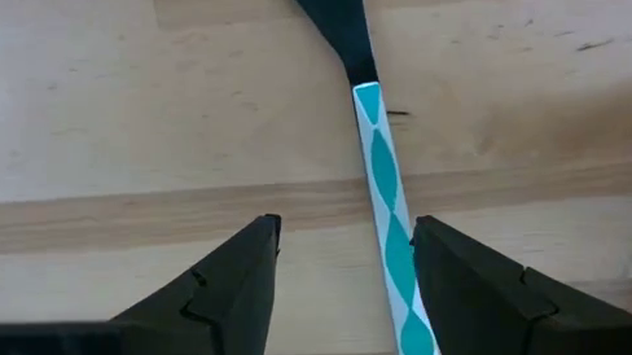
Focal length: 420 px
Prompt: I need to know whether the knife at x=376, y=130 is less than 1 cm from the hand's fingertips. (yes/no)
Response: No.

